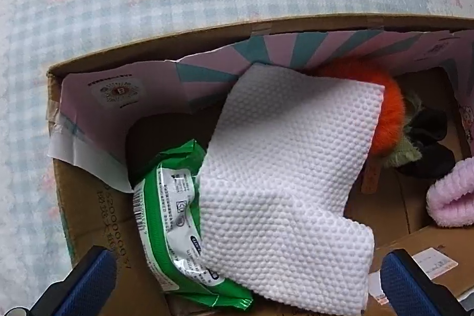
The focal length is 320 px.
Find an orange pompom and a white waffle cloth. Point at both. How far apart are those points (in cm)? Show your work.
Orange pompom: at (388, 103), depth ≈ 17.9 cm
White waffle cloth: at (291, 200), depth ≈ 16.3 cm
Offset across the image ≈ 8.5 cm
Depth offset = 17.9 − 16.3 = 1.6 cm
Distance = √(offset across the image² + depth offset²) = √(8.5² + 1.6²) = 8.6 cm
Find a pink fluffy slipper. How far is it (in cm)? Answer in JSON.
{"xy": [469, 190], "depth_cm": 19.1}
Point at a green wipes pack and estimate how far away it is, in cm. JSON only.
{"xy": [178, 226], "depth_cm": 17.0}
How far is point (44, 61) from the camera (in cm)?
21.4
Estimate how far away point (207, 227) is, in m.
0.163
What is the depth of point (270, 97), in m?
0.179
